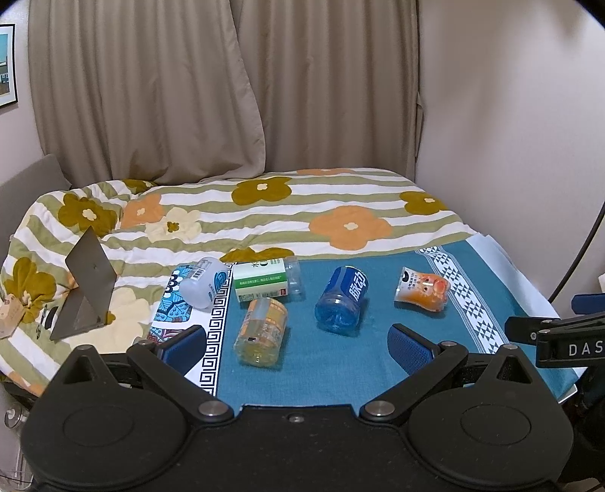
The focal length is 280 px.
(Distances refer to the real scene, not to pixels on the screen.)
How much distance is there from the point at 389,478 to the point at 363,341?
383mm

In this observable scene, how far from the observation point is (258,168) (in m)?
1.37

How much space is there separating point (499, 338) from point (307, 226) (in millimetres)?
764

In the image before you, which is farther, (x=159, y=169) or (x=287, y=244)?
(x=159, y=169)

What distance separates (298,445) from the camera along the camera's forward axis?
50 mm

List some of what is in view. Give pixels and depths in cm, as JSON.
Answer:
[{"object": "yellow cup", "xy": [261, 331], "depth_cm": 35.7}]

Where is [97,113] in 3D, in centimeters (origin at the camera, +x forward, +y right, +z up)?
(115.8, -117.3, 87.3)

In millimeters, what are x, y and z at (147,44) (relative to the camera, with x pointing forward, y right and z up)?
(992, -804, 1162)

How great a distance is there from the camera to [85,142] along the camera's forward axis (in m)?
1.22

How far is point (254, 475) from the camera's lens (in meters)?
0.04

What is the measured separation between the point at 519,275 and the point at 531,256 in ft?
1.70

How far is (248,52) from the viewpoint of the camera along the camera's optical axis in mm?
1076

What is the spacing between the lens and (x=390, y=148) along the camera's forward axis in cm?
143.3

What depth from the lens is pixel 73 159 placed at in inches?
49.27

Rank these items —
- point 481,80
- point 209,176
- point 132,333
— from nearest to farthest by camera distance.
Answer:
point 132,333 → point 481,80 → point 209,176

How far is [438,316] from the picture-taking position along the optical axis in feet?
1.39

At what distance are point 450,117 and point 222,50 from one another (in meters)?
1.10

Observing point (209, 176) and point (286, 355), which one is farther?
point (209, 176)
